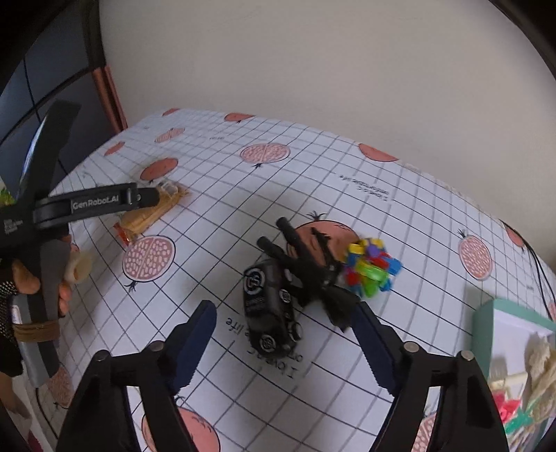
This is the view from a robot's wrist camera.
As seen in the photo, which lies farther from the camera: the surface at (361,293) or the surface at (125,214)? the surface at (125,214)
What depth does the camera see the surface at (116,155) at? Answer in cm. 36.1 cm
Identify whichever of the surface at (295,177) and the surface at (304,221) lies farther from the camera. the surface at (295,177)
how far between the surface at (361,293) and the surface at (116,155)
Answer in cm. 56.0 cm
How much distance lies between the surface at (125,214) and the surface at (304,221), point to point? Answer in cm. 20.8 cm
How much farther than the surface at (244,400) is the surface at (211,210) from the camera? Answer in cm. 10.7 cm
